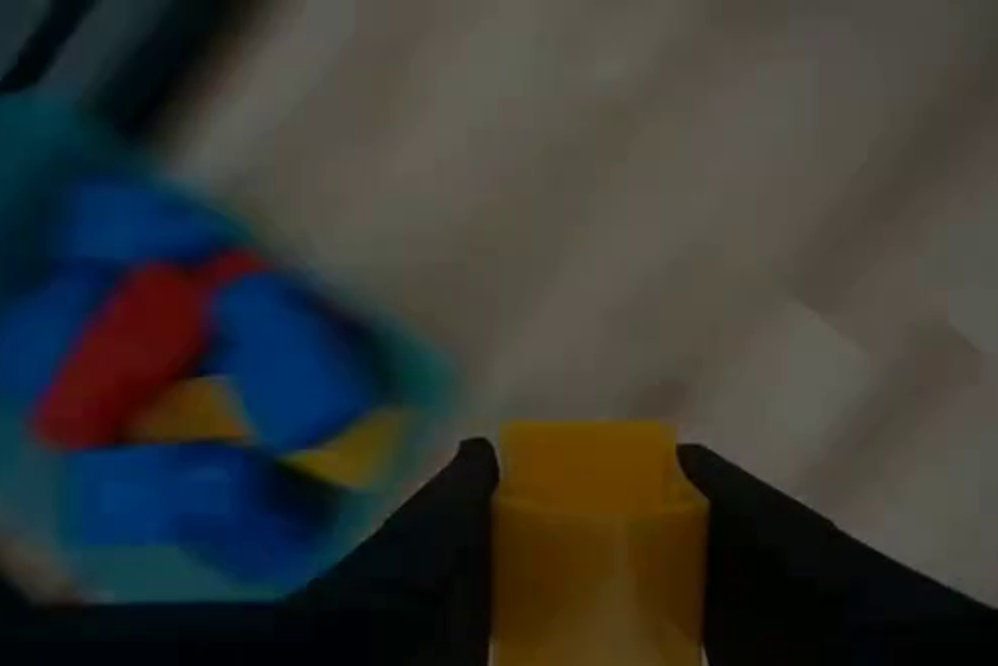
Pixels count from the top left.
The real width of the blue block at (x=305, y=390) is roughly 3.6 centimeters.
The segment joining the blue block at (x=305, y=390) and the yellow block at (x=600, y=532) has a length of 14.5 centimeters.
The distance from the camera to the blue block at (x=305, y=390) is 20.0 centimeters.
